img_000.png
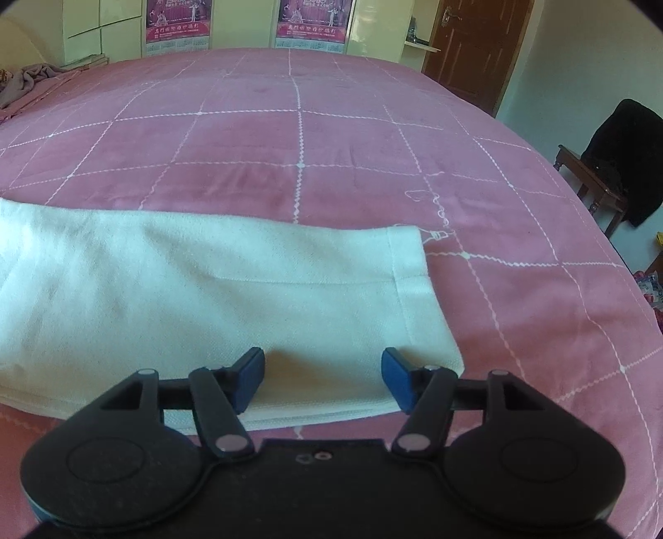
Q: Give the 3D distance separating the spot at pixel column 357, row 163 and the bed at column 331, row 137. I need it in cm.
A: Somewhere around 6 centimeters.
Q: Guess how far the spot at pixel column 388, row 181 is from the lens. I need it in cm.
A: 31 centimeters from the camera.
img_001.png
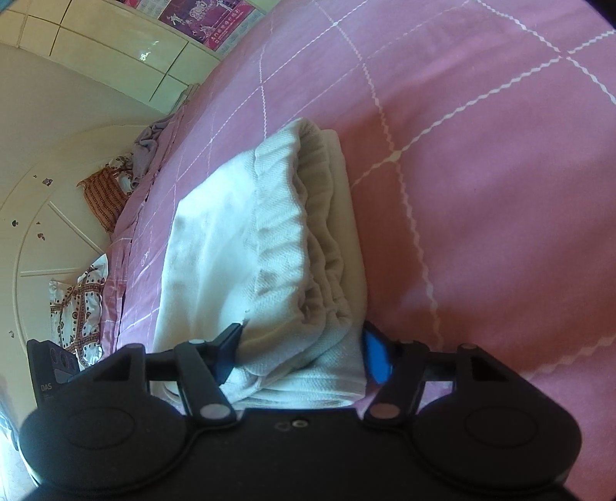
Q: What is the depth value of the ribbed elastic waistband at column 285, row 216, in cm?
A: The depth is 14 centimeters.
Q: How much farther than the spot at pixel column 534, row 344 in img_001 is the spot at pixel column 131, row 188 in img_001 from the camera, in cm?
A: Looks like 103 centimeters.
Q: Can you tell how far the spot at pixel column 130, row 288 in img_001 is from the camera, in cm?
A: Roughly 70 centimeters from the viewpoint.
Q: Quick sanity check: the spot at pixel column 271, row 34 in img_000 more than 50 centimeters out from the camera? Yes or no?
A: yes
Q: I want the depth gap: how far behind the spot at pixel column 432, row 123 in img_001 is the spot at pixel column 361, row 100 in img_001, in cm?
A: Just about 6 centimeters.
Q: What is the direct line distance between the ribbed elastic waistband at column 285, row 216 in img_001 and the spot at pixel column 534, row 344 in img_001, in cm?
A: ~13 centimeters
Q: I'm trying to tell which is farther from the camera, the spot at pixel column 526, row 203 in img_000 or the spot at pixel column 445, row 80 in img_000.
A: Farther: the spot at pixel column 445, row 80 in img_000
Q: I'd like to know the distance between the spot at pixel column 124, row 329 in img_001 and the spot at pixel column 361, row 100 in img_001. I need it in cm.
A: Somewhere around 71 centimeters.
